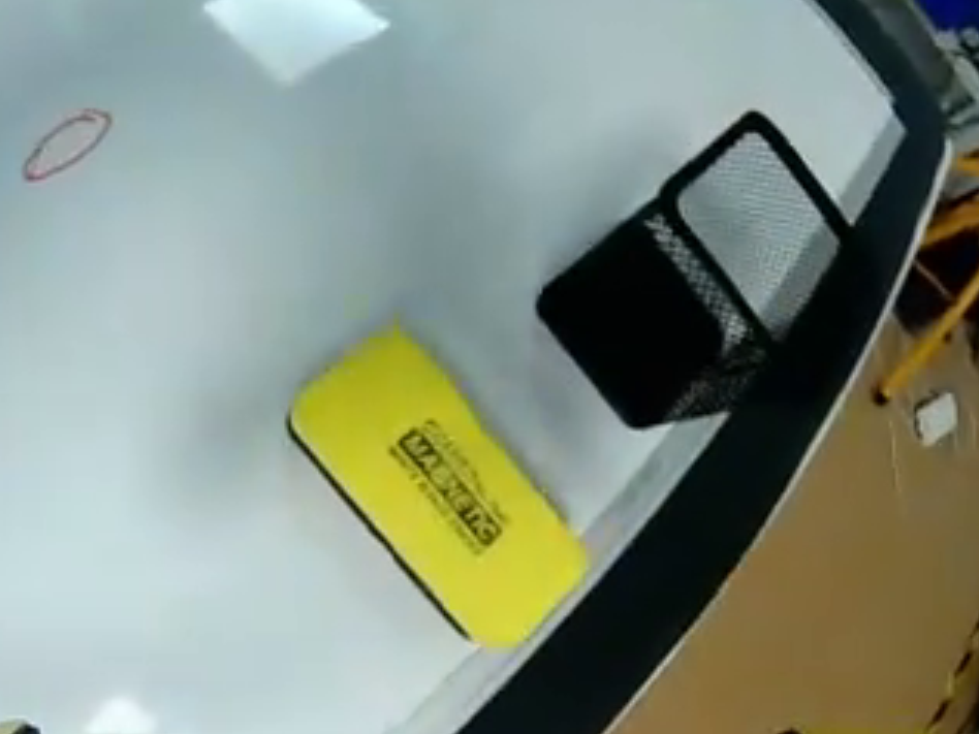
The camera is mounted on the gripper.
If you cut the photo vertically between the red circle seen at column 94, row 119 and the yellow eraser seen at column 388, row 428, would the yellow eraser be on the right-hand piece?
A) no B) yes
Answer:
B)
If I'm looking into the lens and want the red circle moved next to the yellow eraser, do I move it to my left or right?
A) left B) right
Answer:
A)
